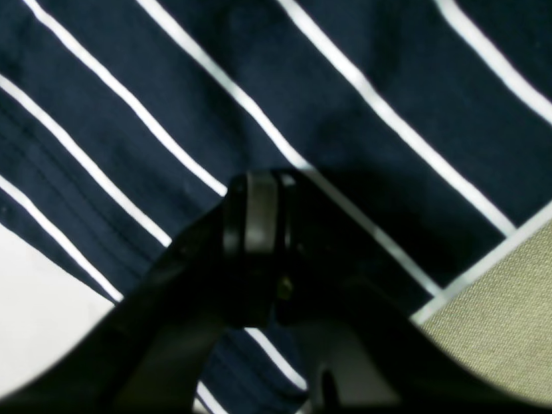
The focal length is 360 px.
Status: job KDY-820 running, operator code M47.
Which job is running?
The running job is KDY-820.

How far from the camera would you say the spot at x=173, y=175 is? Reply in plain English.
From the look of it, the spot at x=173, y=175 is 0.127 m from the camera.

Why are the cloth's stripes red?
They're white, not red.

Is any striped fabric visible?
Yes, there is striped fabric in view.

How far back from the lens is the spot at x=509, y=56? Reply in plain English.
The estimated depth of the spot at x=509, y=56 from the camera is 0.108 m.

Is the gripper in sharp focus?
No, the dark gripper looks blurry.

What's the distance to the fabric at x=288, y=78 from the camera position? Reply in plain English.
The estimated depth of the fabric at x=288, y=78 from the camera is 0.116 m.

Need depth of the spot at x=489, y=82 from the camera. Reply in plain English.
Measured from the camera, the spot at x=489, y=82 is 0.110 m away.

